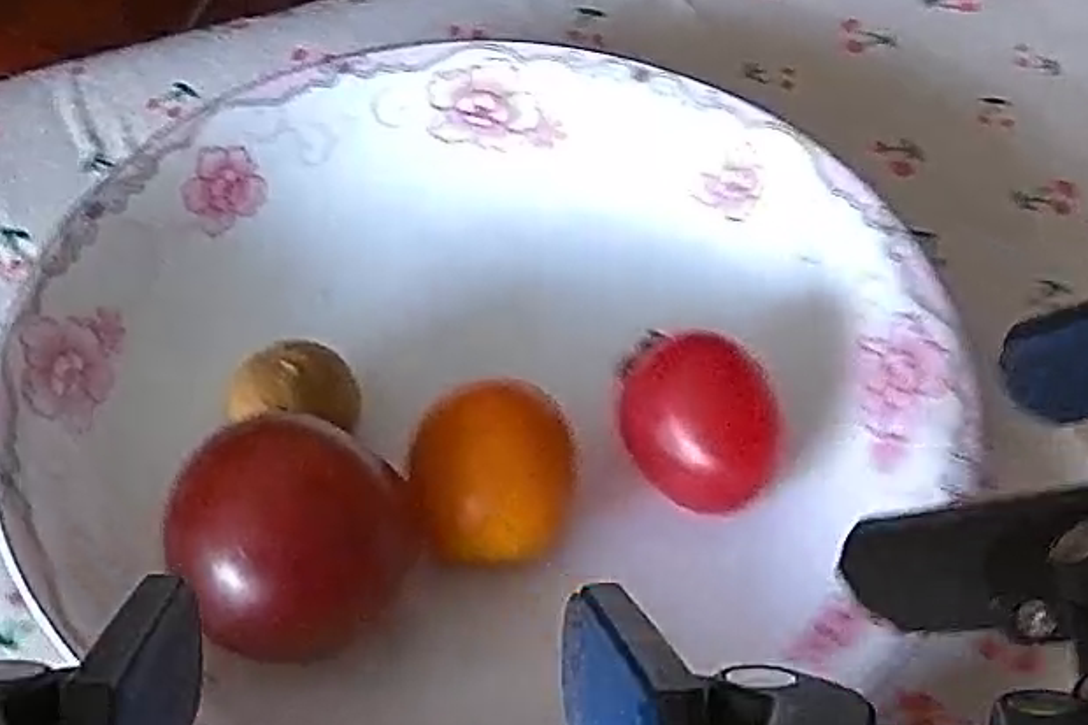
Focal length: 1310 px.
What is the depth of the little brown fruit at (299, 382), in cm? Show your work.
True size: about 2.4 cm
Opposite edges: (232, 378), (358, 386)
Apparent size = sqrt((358 - 232)^2 + (386 - 378)^2) = 126 px
Distance from the camera = focal length * true size / apparent size = 1310 * 2.4 / 126 = 25.0 cm
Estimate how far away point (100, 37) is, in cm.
35.5
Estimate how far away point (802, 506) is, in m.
0.237
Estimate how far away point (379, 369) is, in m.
0.268
